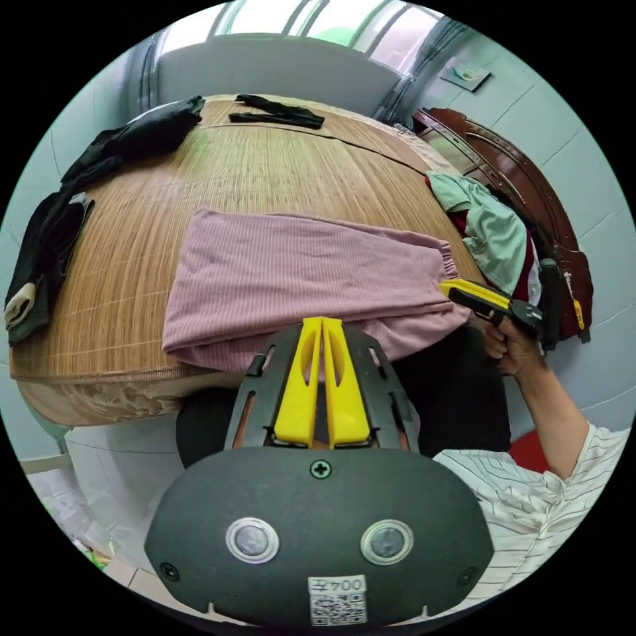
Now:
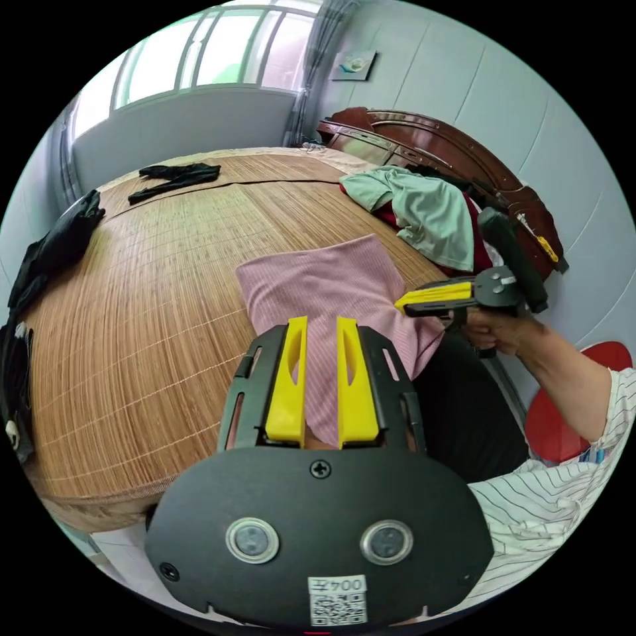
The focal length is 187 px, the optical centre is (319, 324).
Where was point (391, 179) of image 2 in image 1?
[473, 193]
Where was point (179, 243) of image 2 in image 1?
[291, 170]
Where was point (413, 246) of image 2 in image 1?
[472, 254]
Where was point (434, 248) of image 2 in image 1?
[488, 263]
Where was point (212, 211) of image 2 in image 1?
[320, 155]
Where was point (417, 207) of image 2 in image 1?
[487, 225]
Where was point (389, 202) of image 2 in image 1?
[465, 210]
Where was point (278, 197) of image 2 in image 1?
[375, 167]
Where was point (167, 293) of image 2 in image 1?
[282, 205]
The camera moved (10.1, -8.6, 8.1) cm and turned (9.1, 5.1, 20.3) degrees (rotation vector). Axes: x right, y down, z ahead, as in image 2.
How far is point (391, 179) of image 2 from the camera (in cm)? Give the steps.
Match in image 1: (473, 193)
Lens distortion: too large to triangulate
Depth by eye ≈ 55.1 cm
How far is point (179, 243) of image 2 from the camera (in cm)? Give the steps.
Match in image 1: (291, 170)
Lens distortion: too large to triangulate
Depth by eye ≈ 34.6 cm
